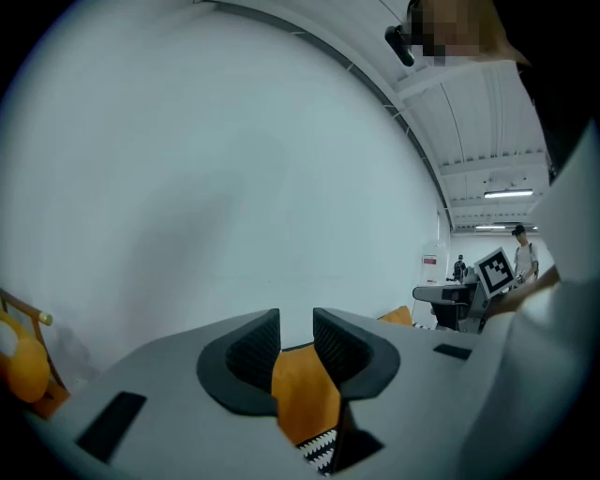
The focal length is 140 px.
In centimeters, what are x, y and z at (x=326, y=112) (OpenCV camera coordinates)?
(15.0, -67.1, 58.3)

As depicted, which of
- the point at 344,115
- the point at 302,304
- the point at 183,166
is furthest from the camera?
the point at 344,115

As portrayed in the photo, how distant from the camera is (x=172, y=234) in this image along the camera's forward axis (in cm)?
29.3

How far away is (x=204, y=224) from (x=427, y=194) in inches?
96.39

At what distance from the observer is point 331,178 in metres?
0.574

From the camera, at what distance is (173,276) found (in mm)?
291

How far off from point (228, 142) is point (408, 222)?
4.501 feet

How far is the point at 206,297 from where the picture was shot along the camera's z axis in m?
0.333

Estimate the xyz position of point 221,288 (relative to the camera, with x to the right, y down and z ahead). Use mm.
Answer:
(-213, 135, 355)

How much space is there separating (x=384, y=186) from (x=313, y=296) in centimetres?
85.5

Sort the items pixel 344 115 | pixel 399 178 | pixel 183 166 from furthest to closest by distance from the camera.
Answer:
pixel 399 178, pixel 344 115, pixel 183 166

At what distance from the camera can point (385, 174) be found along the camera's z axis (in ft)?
2.823

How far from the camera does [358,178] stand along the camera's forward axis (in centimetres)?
67.8

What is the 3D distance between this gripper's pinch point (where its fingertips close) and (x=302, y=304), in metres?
0.415

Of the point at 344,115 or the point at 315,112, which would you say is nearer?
the point at 315,112

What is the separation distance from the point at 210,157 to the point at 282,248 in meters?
0.358

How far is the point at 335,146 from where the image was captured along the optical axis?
0.597 metres

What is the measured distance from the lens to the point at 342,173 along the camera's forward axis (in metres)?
0.613

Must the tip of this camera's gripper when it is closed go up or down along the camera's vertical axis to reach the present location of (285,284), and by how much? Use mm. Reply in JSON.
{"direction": "down", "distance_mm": 95}

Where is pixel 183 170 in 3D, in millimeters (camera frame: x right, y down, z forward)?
(-314, -192, 301)

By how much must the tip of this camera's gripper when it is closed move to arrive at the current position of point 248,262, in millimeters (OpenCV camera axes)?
(-151, 14, 287)

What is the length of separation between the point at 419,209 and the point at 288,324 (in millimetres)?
1728

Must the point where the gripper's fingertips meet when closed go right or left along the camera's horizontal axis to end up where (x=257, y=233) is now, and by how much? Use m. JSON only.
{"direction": "left", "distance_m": 0.129}

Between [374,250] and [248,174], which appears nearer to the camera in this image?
[248,174]

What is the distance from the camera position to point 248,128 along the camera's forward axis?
39.2 cm

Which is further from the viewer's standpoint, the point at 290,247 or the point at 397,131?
the point at 397,131

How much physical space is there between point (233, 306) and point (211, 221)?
24.8 cm
